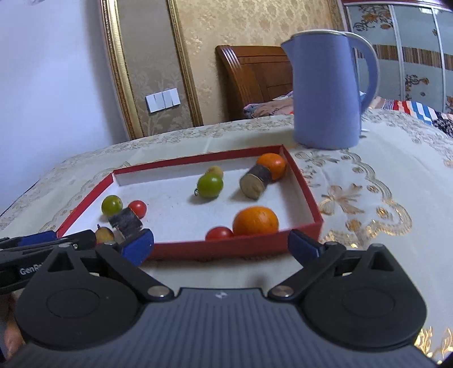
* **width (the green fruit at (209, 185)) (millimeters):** 35
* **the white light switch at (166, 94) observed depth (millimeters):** 1008
